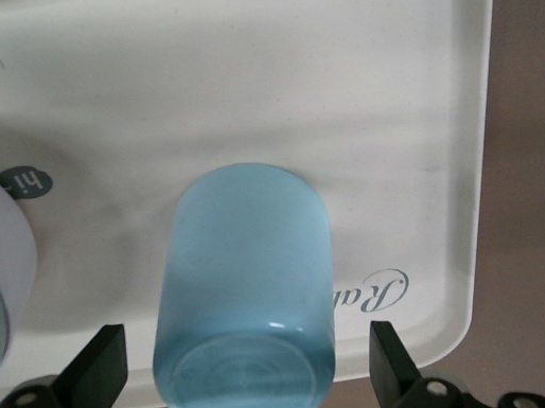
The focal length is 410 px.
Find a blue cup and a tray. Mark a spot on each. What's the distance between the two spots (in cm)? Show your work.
Blue cup: pixel (246, 287), depth ≈ 12.3 cm
Tray: pixel (441, 76), depth ≈ 16.8 cm
Difference across the image ≈ 10.7 cm
Depth difference = 16.8 − 12.3 = 4.5 cm
Straight-line distance = √(difference across the image² + depth difference²) = √(10.7² + 4.5²) = 11.6 cm
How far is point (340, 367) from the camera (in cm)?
23.2
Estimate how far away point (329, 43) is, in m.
0.16
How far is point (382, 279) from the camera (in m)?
0.21
